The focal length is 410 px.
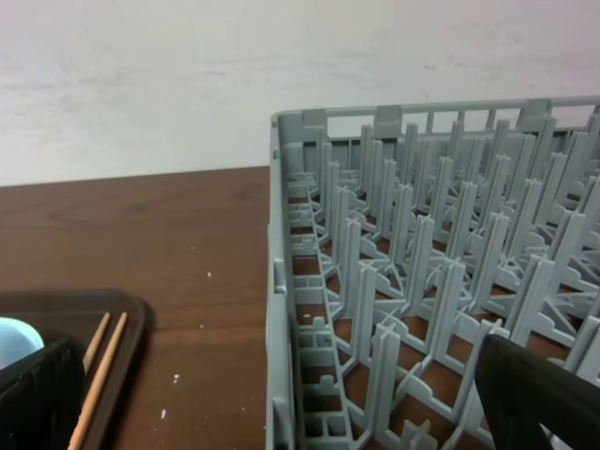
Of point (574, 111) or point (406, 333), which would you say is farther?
point (574, 111)

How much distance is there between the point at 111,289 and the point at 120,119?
0.958 ft

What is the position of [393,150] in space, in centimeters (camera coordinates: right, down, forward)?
(12.0, -9.6, 53.6)

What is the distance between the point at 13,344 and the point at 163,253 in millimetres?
183

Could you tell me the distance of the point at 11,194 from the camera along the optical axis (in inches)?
21.82

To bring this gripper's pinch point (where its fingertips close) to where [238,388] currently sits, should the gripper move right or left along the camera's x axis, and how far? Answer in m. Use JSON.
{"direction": "left", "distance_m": 0.037}

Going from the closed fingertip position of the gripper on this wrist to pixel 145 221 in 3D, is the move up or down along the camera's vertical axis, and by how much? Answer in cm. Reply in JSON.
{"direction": "up", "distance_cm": 3.8}

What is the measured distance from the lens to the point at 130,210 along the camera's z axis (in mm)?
509

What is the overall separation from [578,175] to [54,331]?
22.48 inches

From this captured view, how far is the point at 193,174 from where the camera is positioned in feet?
1.978

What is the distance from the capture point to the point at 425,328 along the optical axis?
0.325m

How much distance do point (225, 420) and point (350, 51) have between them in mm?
478

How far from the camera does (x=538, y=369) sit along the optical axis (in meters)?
0.079

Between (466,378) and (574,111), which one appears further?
(574,111)

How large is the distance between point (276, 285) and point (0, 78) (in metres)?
0.538

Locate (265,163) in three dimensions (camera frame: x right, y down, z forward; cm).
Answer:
(-5.4, -9.5, 61.9)

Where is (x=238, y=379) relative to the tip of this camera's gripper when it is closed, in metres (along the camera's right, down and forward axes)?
(-0.038, 0.078, 0.197)

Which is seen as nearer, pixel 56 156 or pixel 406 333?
pixel 406 333

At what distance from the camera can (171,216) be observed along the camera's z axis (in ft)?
1.624

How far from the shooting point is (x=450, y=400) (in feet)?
0.899

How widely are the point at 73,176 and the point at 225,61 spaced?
0.951 feet

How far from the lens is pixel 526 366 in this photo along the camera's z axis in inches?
3.19

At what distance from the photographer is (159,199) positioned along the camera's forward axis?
53.6 centimetres

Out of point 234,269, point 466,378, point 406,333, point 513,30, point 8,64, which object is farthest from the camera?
point 513,30

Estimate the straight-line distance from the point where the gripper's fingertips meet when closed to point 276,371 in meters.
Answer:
0.073

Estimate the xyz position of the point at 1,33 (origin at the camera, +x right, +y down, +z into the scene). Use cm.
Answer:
(-38.0, -24.5, 48.4)

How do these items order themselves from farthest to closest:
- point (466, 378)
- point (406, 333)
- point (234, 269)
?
point (234, 269), point (406, 333), point (466, 378)
